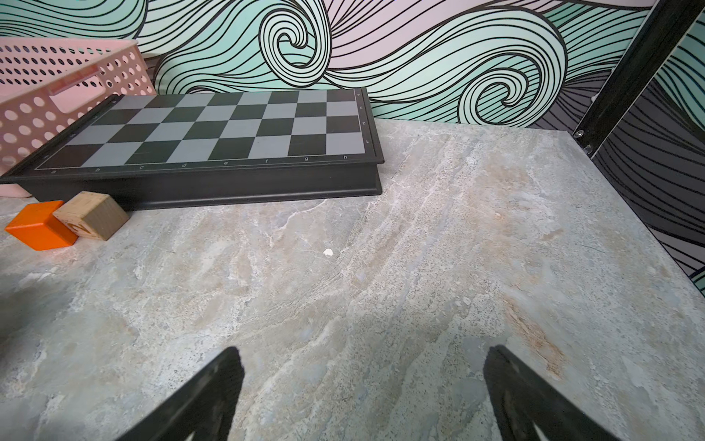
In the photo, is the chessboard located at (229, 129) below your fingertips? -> No.
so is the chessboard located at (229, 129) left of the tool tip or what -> Yes
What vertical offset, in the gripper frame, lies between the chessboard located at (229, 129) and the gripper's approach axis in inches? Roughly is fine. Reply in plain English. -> For the arm to point straight at the chessboard located at (229, 129), its up/down shift in the gripper's own frame is 2 inches up.
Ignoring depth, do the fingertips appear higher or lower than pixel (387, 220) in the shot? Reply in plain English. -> The fingertips are lower in the shot.
